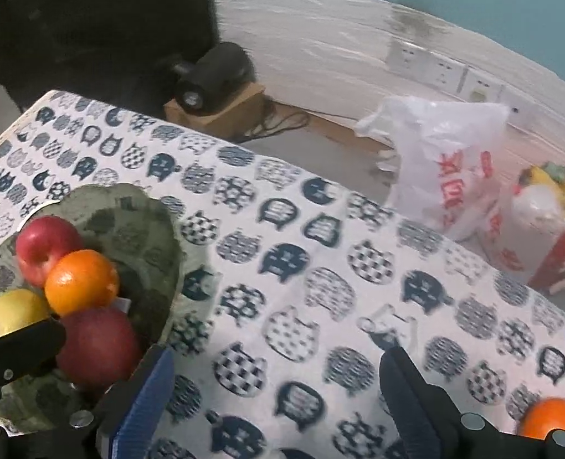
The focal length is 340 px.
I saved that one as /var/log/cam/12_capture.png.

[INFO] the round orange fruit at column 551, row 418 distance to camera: 16.8cm
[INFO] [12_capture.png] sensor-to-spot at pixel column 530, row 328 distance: 24.0cm
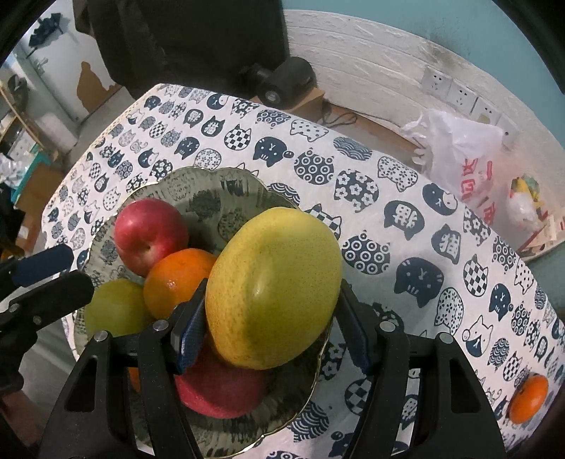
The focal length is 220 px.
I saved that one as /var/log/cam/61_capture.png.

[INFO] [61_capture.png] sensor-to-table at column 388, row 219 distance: 17.0cm
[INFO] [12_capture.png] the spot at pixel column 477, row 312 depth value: 25.6cm
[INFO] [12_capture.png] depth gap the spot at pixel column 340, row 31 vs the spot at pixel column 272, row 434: 48.3cm
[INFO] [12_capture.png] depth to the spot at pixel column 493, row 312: 25.2cm
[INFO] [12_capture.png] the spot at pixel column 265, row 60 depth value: 87.3cm
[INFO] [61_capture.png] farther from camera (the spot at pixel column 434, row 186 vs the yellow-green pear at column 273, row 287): the spot at pixel column 434, row 186
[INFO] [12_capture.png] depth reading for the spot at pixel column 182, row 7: 72.2cm
